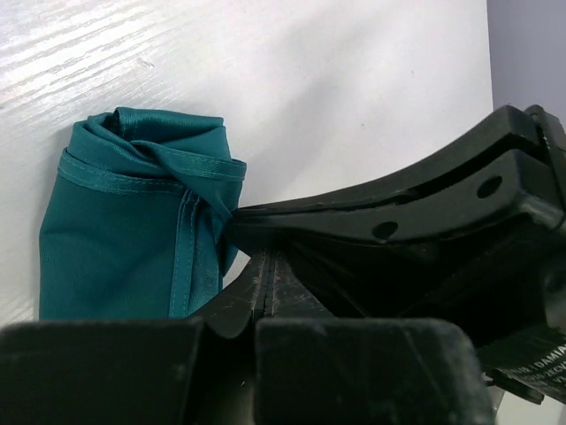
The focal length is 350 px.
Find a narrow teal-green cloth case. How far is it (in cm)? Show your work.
Pixel: (148, 188)
Endpoints: (46, 213), (230, 215)
Apparent size = sqrt((230 - 46)^2 + (215 - 213)^2) = 184 px
Physical size ≈ 7.3 cm
Distance = focal length * physical size / apparent size = 350 * 7.3 / 184 = 13.9 cm
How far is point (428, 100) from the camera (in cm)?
35.3
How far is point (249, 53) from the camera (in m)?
0.198
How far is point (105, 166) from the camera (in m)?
0.134
